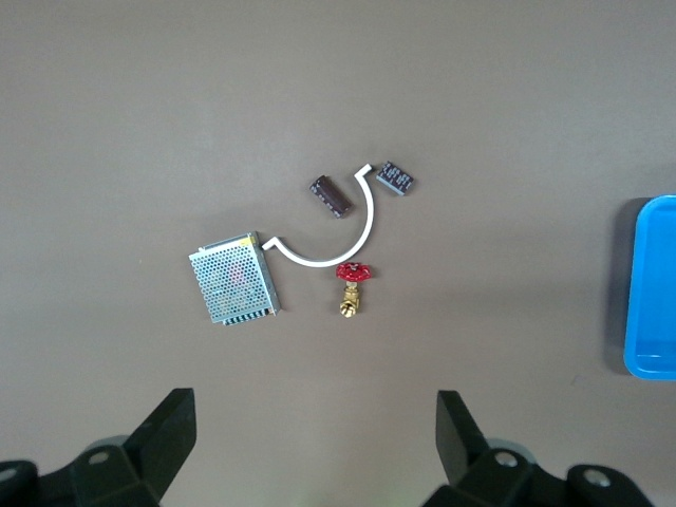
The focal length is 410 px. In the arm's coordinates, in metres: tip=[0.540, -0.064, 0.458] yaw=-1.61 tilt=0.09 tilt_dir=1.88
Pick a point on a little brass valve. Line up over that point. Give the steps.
Little brass valve: at (351, 271)
Spot straight below the gripper: (361, 262)
Error right in the picture ≈ -0.014 m
Error up in the picture ≈ -0.010 m
Picture right, in the arm's axes = (cos(yaw), sin(yaw)) = (cos(-1.61), sin(-1.61)) = (-0.039, -0.999)
Picture up, in the arm's axes = (-sin(yaw), cos(yaw)) = (0.999, -0.039)
Move = error right × picture right + error up × picture up = -0.014 × (-0.039, -0.999) + (-0.010) × (0.999, -0.039) = (-0.009, 0.014) m
Target = tip + move = (0.540, -0.064) + (-0.009, 0.014) = (0.531, -0.050) m
Length of the move = √((-0.009)² + 0.014²) = 0.017 m
Lined up to begin with (within 0.02 m)? 0.017 < 0.02, so yes
